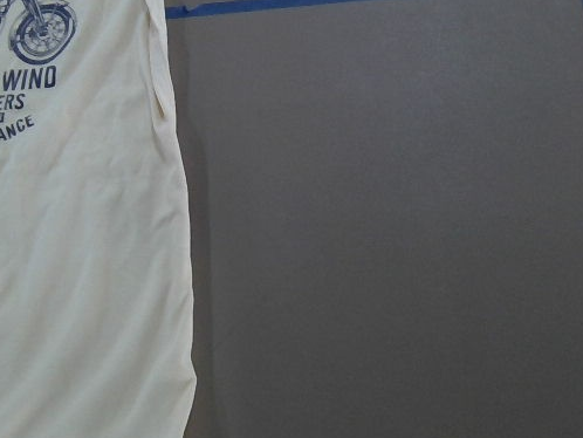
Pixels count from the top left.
<question>From the camera, how far is the point at (249, 422)?</question>
<answer>about 28.7 centimetres</answer>
<question>which is deeper the point at (568, 349) or the point at (98, 73)</question>
<answer>the point at (98, 73)</answer>
<question>i need the depth for the point at (444, 300)</question>
<answer>about 30.0 centimetres</answer>
<question>So how far away from us is the point at (496, 218) in this picture?</question>
<answer>about 31.2 centimetres</answer>
<question>What is the distance between the camera and the point at (249, 362)?</question>
<answer>about 29.8 centimetres</answer>
